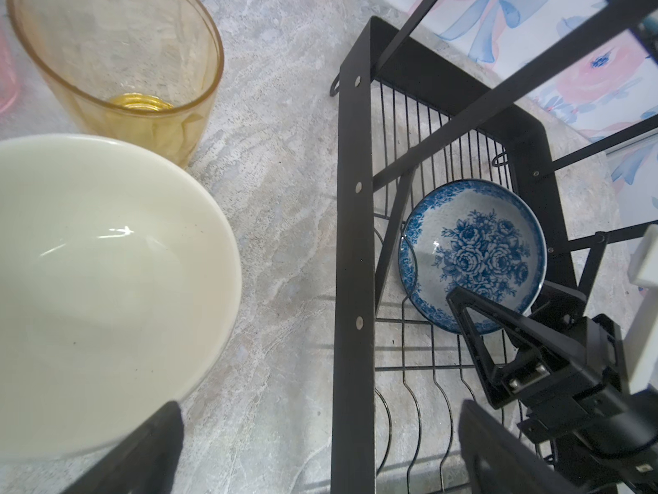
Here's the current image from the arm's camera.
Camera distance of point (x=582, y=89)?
Roughly 57.1 cm.
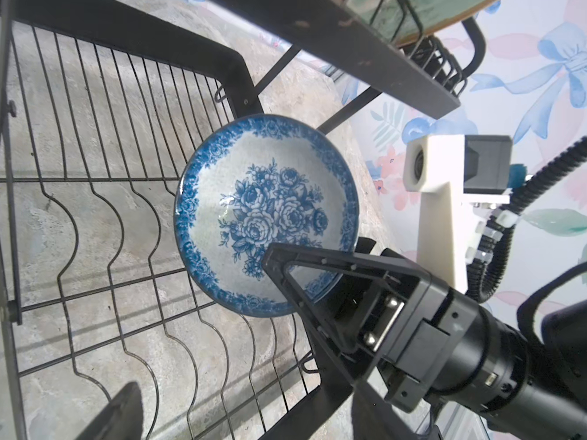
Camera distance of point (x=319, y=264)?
Roughly 16.6 cm.
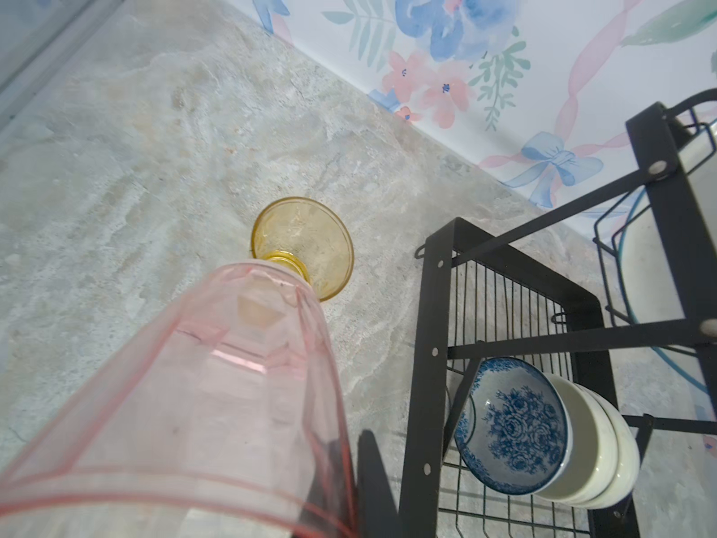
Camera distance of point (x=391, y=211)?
Roughly 41.4 cm.
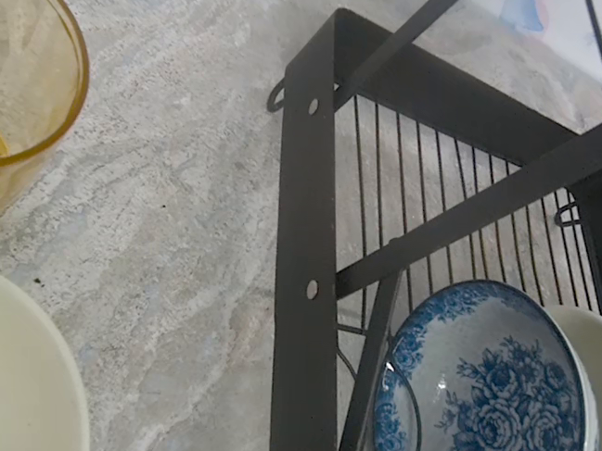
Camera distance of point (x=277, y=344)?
Roughly 29.9 cm.
